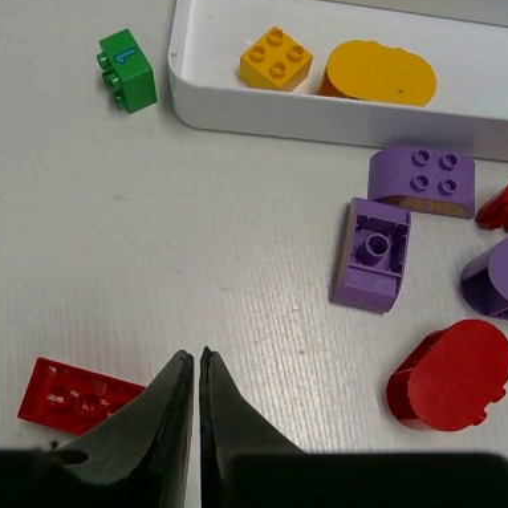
Does the distance from the fingertips to the small green lego at x=129, y=76, in a straight line, come to at most 20 in?
=> yes
Along the camera's axes, how far is it from the yellow lego at x=276, y=65 to the small green lego at x=129, y=76 in each of left/right, up/down and forward/back?
=> 3.3 in to the left, 0.5 in down, 0.5 in back
